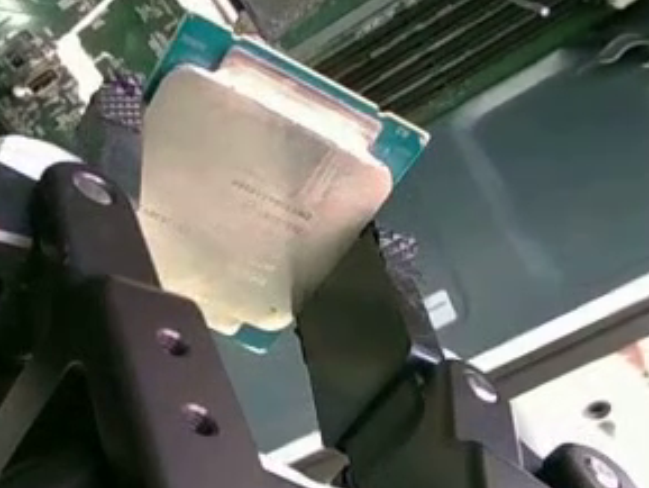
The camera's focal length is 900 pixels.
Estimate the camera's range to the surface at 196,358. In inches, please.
3.4in
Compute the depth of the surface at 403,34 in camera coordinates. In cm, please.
35.3cm
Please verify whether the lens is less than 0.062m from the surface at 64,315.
no
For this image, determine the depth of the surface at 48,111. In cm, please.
35.3cm
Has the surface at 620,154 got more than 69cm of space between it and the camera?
no
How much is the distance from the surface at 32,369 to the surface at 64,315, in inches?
0.3in
